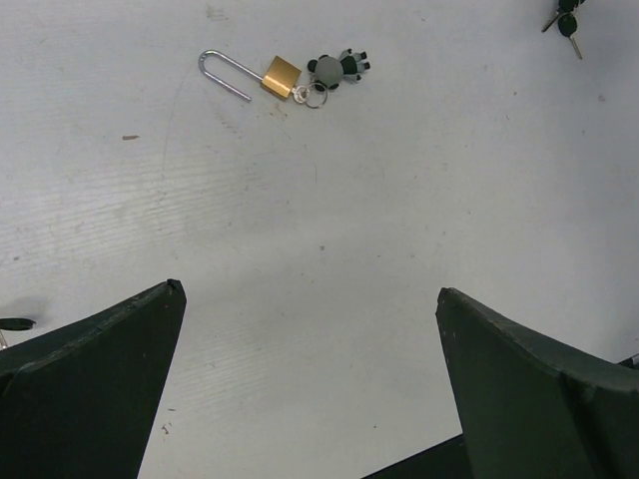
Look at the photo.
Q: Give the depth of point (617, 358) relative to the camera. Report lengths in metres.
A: 0.52 m
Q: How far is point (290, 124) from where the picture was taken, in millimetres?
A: 391 mm
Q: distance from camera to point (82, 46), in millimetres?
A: 339 mm
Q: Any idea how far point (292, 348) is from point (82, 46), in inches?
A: 12 in
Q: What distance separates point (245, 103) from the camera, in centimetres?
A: 38 cm
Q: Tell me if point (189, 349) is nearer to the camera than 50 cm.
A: yes
